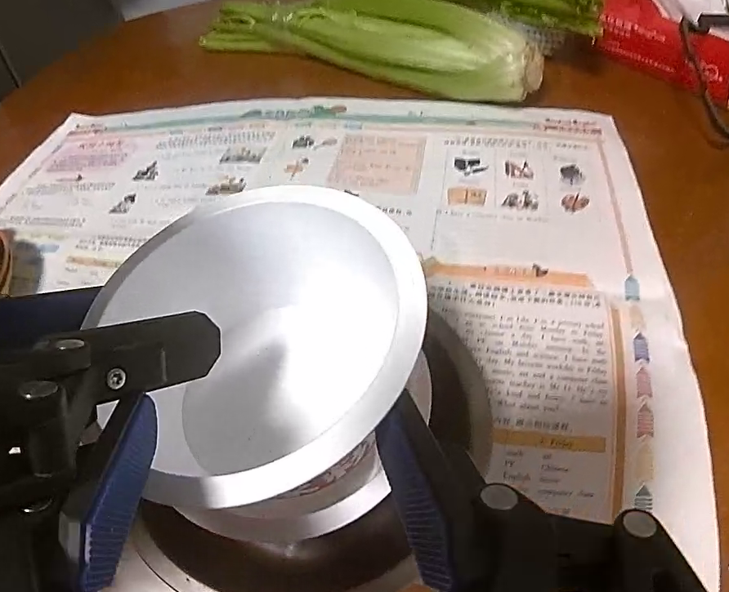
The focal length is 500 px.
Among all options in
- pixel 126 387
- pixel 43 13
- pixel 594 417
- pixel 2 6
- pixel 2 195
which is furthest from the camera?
pixel 43 13

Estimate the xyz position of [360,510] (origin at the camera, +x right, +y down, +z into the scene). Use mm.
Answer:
(1, 66, 145)

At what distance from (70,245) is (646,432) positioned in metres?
0.379

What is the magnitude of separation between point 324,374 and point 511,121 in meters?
0.284

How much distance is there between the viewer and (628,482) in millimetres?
188

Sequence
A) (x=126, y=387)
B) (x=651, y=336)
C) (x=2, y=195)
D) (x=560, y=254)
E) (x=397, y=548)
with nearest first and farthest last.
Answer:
(x=126, y=387), (x=397, y=548), (x=651, y=336), (x=560, y=254), (x=2, y=195)

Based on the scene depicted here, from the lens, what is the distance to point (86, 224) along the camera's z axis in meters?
0.337

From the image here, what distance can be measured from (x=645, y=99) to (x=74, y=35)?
1.333m

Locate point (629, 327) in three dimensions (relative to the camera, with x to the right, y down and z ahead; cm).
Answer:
(14.0, 1.7, 23.7)

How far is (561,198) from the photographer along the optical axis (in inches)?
11.91

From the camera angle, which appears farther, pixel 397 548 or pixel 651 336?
pixel 651 336

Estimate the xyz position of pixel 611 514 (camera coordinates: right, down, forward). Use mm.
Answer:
(109, 92, 181)

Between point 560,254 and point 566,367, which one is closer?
point 566,367

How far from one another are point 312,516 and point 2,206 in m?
0.424

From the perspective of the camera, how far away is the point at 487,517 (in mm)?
79

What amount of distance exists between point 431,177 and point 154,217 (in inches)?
7.68

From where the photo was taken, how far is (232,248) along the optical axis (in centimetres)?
17.2

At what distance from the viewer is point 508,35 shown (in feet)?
1.103

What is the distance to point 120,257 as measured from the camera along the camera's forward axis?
12.01 inches

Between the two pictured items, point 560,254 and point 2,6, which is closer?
point 560,254

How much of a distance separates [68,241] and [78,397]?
0.296 metres

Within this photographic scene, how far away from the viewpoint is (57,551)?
0.204 feet

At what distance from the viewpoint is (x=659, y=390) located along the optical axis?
0.697 ft
